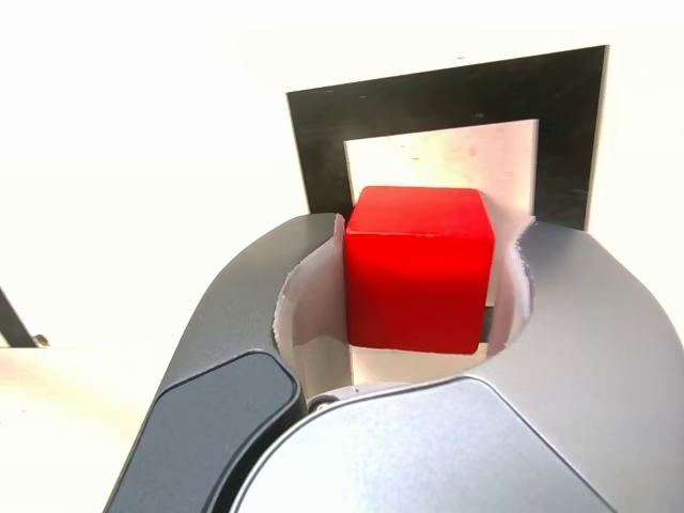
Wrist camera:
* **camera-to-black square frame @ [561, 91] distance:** 126 mm
